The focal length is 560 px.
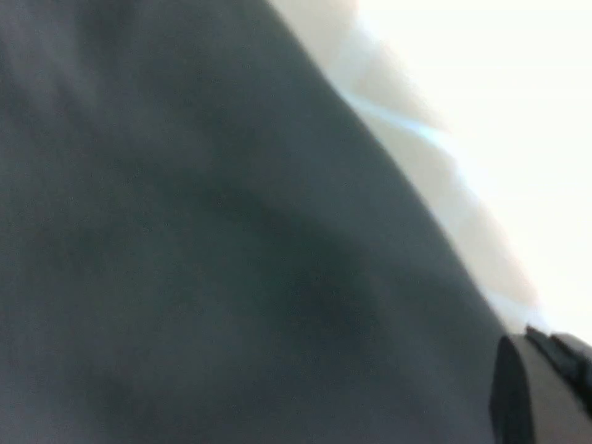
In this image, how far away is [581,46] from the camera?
0.422 feet

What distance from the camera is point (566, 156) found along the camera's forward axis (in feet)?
0.450

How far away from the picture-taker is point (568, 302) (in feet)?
0.492

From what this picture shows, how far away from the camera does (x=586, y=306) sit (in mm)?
150

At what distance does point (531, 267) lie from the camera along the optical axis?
0.485ft

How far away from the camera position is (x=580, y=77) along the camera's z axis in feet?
0.430

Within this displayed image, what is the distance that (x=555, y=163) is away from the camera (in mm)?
138
